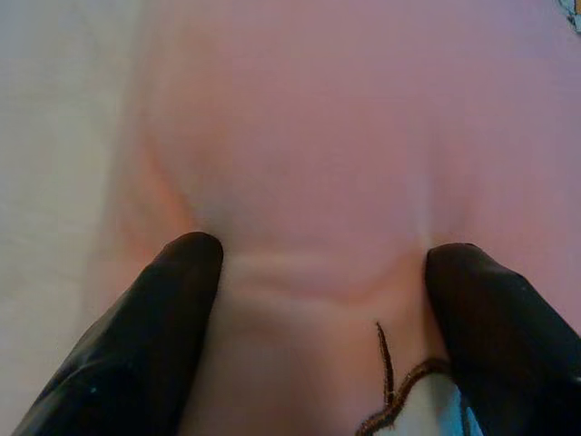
pixel (135,175) depth estimate (cm): 11
distance from camera to pixel (485,149) (cm): 10
pixel (546,254) depth estimate (cm): 10
pixel (433,152) range from camera (cm): 10
